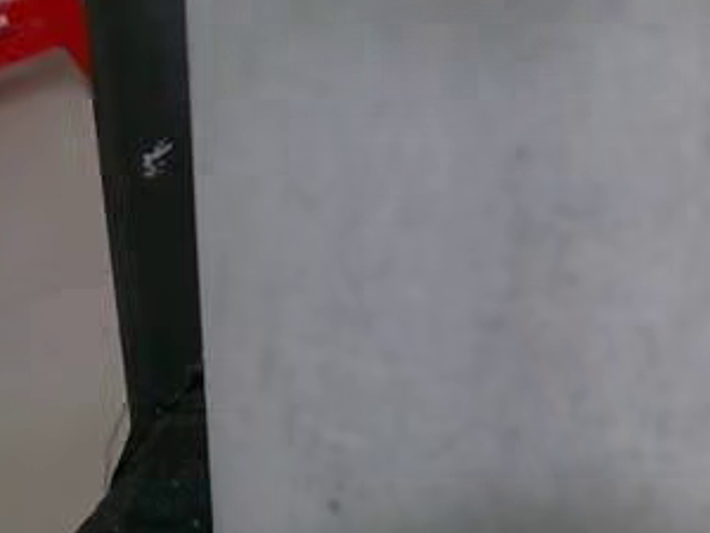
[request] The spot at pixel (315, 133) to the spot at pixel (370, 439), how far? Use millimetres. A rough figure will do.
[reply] My estimate is 17 mm.
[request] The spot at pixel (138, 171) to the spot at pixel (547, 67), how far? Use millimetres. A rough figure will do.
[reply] My estimate is 242 mm.
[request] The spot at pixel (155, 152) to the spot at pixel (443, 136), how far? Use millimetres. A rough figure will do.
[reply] My estimate is 242 mm.
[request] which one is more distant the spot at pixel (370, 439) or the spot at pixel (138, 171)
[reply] The spot at pixel (138, 171) is more distant.
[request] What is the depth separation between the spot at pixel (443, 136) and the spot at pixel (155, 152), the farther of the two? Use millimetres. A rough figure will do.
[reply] About 232 mm further away.
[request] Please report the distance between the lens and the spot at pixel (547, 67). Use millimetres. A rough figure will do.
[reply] Looks like 50 mm.
